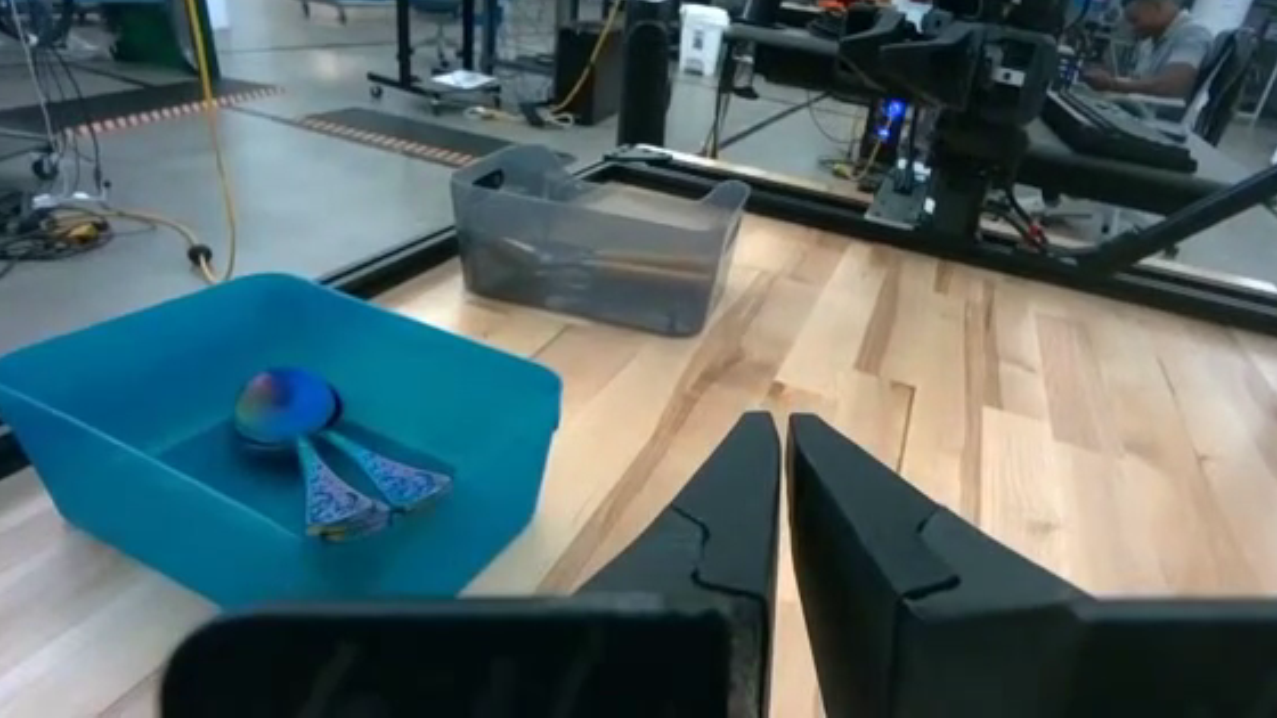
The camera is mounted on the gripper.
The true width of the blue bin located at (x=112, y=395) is 199 millimetres.
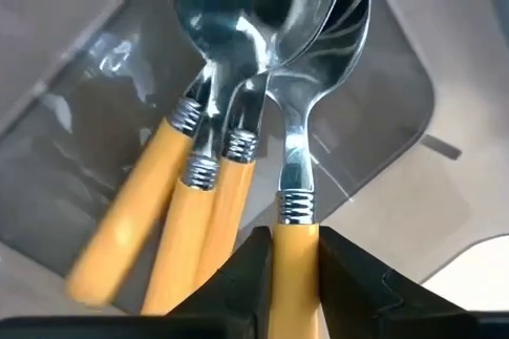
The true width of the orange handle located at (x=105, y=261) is 16 millimetres.
